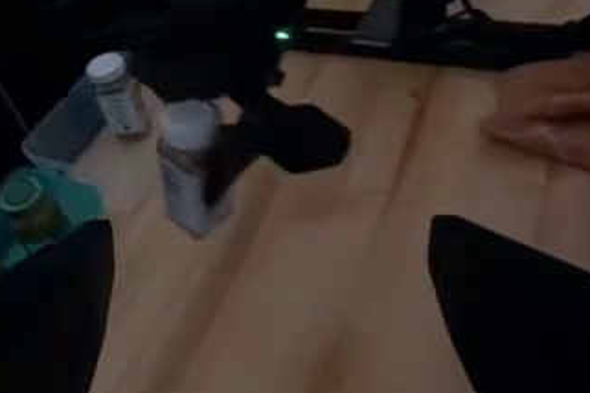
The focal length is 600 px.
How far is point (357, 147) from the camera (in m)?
0.670
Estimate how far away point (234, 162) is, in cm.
41.4
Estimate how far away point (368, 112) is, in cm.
70.4
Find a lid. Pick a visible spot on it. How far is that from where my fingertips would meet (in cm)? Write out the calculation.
Where the fingertips would meet: at (274, 243), depth ≈ 11.0 cm
Lid: at (188, 122), depth ≈ 40.1 cm
Ahead = object depth − fingertip depth = 40.1 − 11.0 = 29.1 cm
Right of the fingertips ≈ -3.1 cm
Down from the fingertips ≈ -3.1 cm
Distance = √(ahead² + right² + down²) = √(29.1² + (-3.1)² + (-3.1)²) = 29.4 cm
